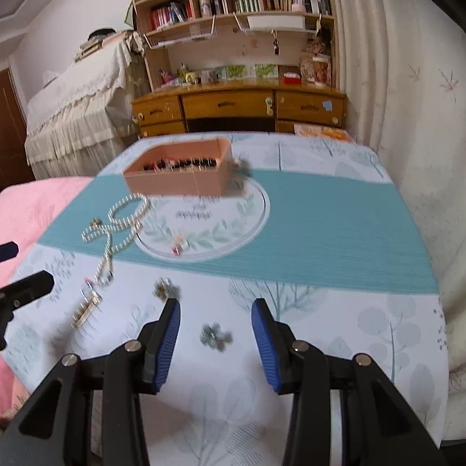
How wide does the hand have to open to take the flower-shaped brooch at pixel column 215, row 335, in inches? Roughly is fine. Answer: 1 inch
